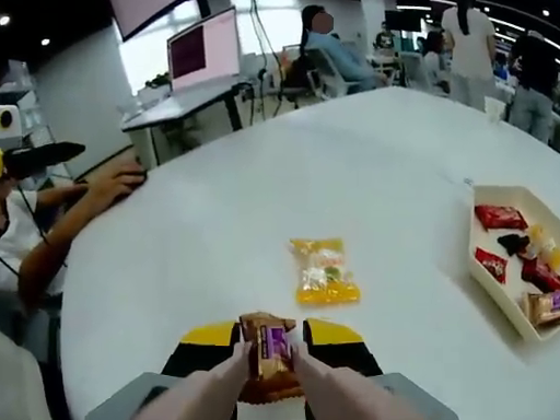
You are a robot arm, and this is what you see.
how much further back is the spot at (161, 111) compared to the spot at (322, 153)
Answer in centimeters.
16.4
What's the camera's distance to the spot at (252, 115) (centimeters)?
327.8
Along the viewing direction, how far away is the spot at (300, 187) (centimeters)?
31.3
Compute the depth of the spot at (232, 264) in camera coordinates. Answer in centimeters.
22.7
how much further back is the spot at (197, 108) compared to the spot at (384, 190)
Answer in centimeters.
18.5
